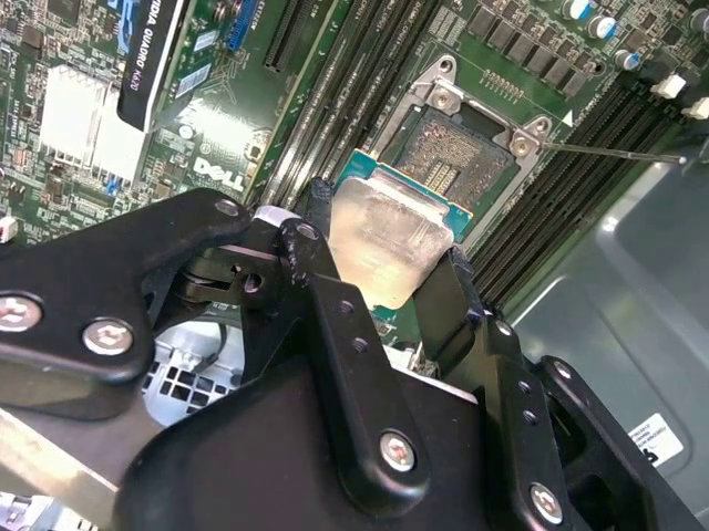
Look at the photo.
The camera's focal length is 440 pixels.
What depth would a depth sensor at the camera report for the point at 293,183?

22 centimeters.

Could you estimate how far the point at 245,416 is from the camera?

6 centimeters.

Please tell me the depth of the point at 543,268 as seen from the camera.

25 centimeters.

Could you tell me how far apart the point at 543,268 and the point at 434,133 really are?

11 centimeters.

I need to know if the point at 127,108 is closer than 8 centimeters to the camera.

No.

